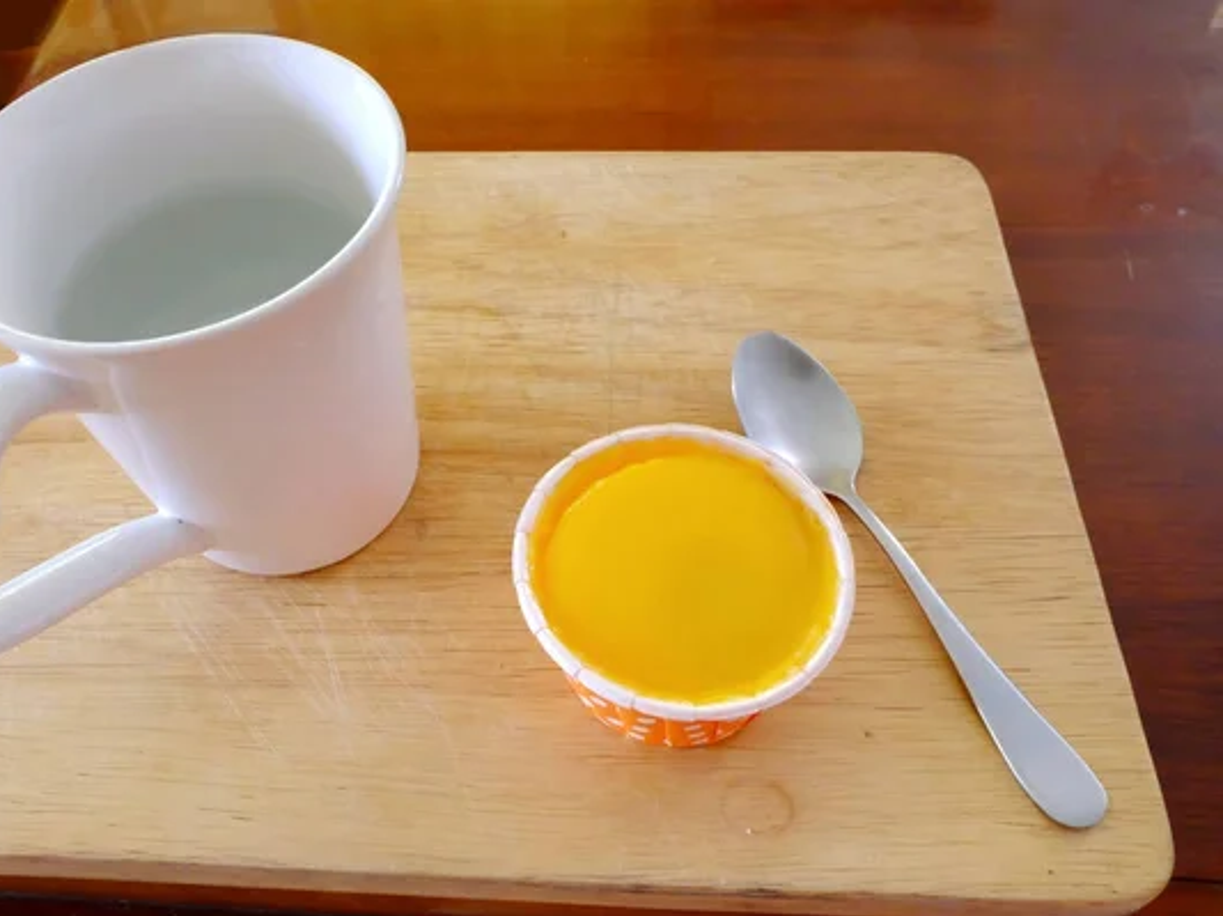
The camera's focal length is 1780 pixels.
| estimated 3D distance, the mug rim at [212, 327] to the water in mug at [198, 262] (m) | 0.070 |
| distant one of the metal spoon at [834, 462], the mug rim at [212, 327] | metal spoon |
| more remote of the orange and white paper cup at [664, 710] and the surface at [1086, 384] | surface at [1086, 384] |
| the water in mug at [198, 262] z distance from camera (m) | 0.380 |
